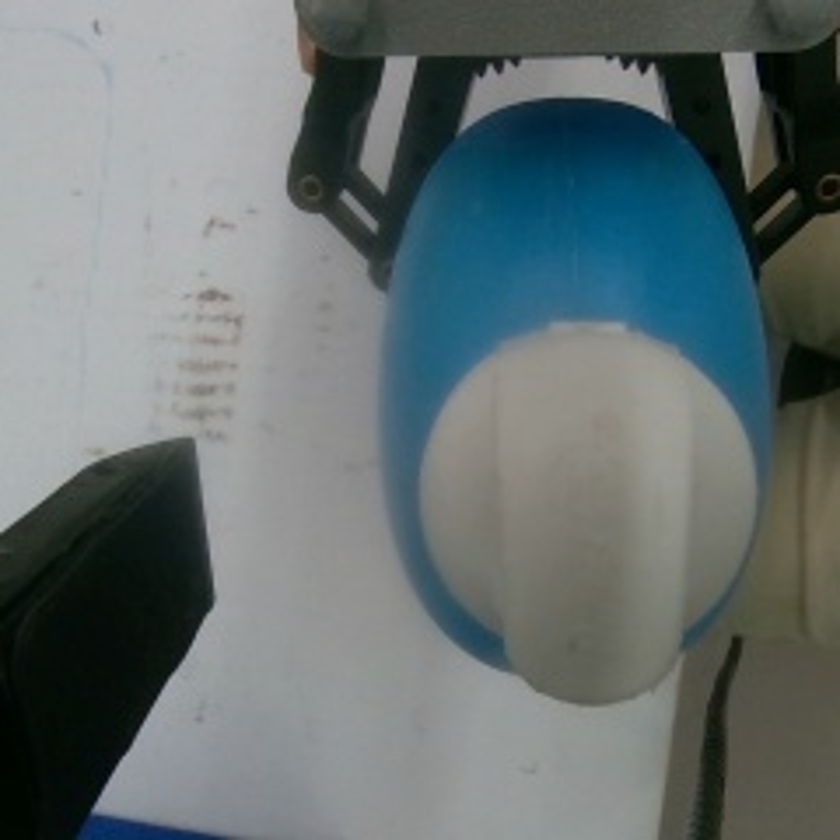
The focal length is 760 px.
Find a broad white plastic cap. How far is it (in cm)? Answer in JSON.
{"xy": [593, 477], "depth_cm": 6.8}
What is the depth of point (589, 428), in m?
0.070
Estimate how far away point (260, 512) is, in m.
0.360
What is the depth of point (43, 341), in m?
0.364
